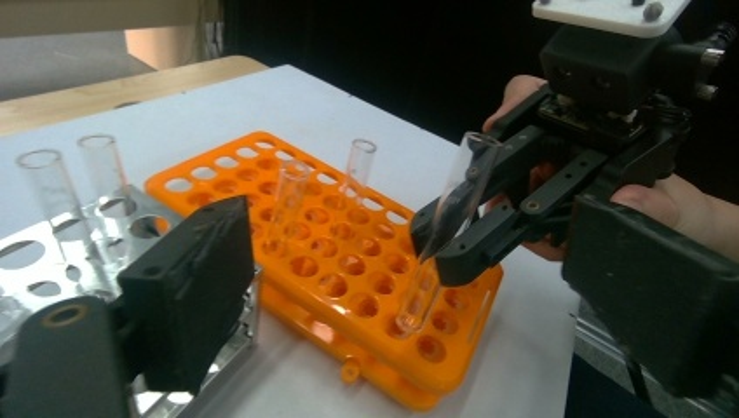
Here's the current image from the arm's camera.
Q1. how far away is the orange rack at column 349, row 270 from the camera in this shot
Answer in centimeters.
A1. 25.0 centimetres

